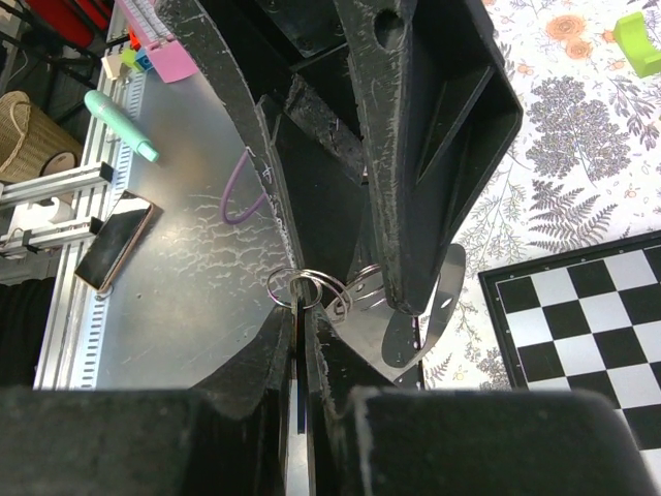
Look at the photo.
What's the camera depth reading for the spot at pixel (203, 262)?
642 mm.
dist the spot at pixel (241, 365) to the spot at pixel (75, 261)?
756 mm.
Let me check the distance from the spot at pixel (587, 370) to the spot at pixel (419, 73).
411 mm.
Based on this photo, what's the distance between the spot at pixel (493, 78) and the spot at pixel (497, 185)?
436 mm.
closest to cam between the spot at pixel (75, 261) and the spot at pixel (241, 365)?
The spot at pixel (241, 365).
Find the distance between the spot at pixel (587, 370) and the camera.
441 mm.
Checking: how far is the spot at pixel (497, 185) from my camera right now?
555 mm.
